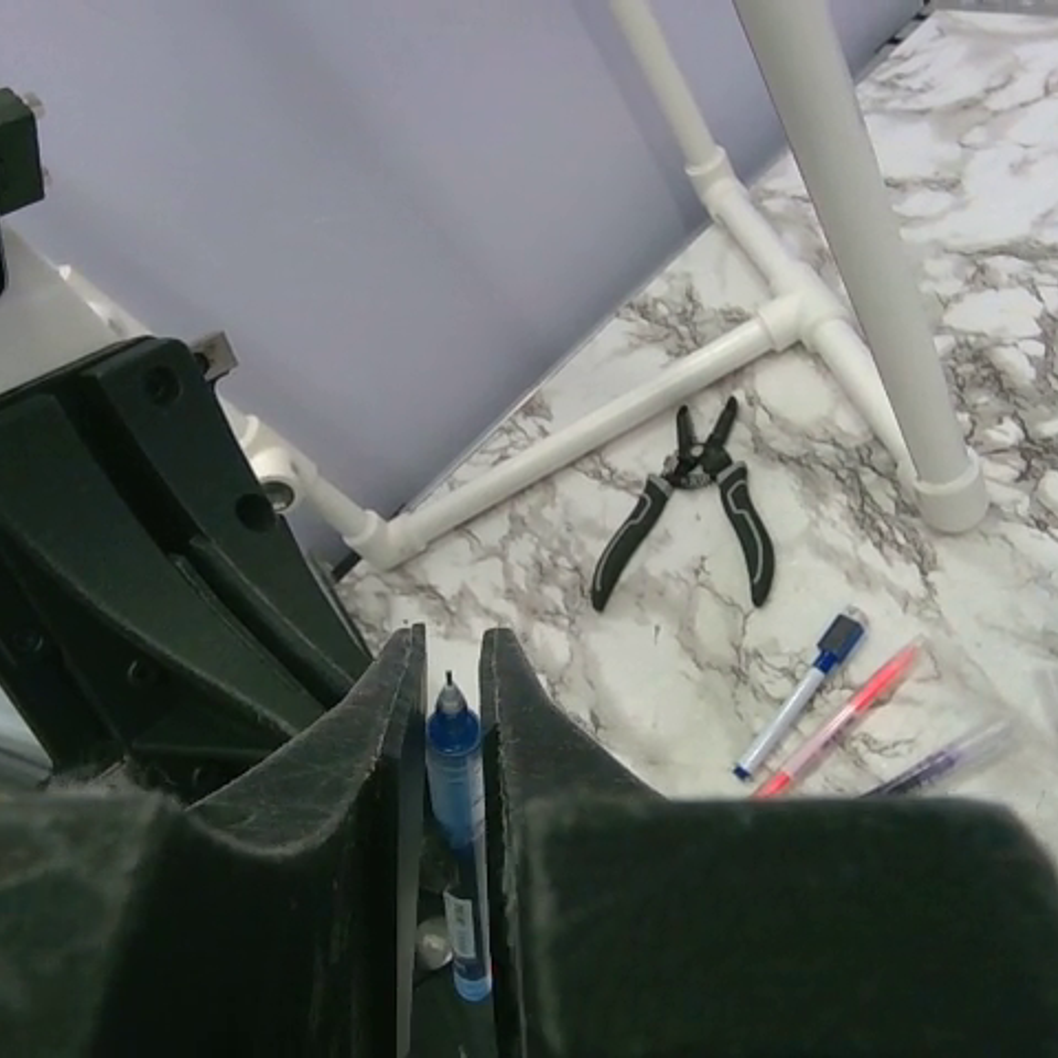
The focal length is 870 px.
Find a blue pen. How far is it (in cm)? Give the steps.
Position in the image: (845, 633)
Opposite edges: (737, 776), (860, 612)
Size in the image = √((860 - 737)² + (776 - 612)²) = 205 px
Real size ≈ 10.9 cm
Depth = focal length · real size / size in the image = 870 · 10.9 / 205 = 46.3 cm
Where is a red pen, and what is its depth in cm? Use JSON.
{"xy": [889, 677], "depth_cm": 44.0}
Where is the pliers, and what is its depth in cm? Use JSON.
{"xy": [697, 463], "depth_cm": 58.5}
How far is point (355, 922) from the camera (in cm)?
6.7
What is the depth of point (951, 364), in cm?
52.6
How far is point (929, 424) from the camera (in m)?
0.400
